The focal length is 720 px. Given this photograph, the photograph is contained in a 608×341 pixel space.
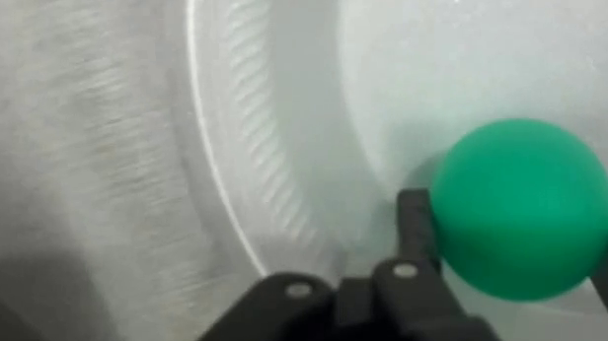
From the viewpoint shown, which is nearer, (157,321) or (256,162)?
(256,162)

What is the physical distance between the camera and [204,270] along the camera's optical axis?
203 millimetres

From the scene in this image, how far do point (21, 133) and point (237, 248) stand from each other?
0.217 feet

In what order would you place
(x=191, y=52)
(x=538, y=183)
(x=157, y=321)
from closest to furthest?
(x=538, y=183) < (x=191, y=52) < (x=157, y=321)

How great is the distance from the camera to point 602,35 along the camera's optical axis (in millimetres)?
175

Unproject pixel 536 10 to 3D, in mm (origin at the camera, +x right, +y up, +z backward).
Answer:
(58, 40, -174)

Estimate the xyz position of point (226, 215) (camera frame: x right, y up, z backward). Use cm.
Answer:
(-1.8, -1.0, -17.4)

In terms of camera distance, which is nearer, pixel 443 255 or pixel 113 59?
pixel 443 255

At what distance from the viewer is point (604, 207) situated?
14.4 centimetres

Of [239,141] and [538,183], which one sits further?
[239,141]

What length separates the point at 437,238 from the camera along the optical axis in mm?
153

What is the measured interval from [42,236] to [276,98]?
77mm

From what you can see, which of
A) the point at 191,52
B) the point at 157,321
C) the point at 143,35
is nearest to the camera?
the point at 191,52

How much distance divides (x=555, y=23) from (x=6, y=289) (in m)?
0.162

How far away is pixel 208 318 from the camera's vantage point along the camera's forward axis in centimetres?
20.7

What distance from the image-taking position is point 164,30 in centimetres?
18.6

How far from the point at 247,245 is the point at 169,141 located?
0.127ft

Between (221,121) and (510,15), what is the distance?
76 mm

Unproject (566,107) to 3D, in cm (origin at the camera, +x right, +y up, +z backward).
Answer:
(6.7, 1.6, -18.0)

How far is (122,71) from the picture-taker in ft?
0.621

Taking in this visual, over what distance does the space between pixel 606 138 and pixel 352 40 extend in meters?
0.070

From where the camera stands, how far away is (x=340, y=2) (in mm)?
177

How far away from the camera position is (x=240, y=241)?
0.573 ft
